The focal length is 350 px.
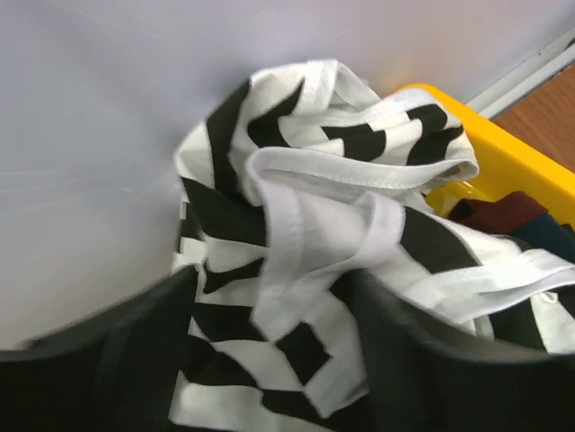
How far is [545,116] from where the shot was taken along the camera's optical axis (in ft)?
0.834

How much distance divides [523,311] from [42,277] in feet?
0.683

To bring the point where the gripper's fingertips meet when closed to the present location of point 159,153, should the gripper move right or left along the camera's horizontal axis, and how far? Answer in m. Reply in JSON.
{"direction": "left", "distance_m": 0.047}

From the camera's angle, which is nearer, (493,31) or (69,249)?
(69,249)

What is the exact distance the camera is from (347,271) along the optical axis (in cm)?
12.4

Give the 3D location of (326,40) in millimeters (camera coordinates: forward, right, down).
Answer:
(147, 14, -75)

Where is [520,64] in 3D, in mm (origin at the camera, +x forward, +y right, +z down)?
(271, 178, -121)

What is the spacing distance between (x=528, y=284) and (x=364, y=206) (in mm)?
66

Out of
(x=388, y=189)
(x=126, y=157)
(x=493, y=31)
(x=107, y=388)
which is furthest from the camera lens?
(x=493, y=31)

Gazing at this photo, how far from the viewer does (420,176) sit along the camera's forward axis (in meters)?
0.164

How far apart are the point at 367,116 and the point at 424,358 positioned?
0.129 meters

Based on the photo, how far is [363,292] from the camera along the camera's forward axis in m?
0.112

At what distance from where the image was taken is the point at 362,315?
4.29 inches

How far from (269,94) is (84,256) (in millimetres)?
116

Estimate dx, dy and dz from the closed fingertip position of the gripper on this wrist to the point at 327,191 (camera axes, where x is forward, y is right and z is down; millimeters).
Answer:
(1, 23, -36)

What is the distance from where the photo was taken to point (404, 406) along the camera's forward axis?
0.070 metres

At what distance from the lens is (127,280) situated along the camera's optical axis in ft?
0.687

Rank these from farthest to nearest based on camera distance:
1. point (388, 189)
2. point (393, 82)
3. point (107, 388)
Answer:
point (393, 82) → point (388, 189) → point (107, 388)

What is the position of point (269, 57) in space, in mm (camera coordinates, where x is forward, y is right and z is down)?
(137, -10, -64)

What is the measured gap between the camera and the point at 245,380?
0.148 meters

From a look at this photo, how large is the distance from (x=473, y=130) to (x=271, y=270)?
159mm

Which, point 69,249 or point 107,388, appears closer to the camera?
point 107,388

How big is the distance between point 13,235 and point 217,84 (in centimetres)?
9.7

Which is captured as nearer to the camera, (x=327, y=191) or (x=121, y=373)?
(x=121, y=373)

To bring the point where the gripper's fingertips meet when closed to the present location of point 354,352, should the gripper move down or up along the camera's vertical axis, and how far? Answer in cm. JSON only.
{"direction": "down", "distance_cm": 2.2}

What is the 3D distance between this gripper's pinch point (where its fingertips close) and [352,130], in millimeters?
75

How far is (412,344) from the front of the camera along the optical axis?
0.237ft
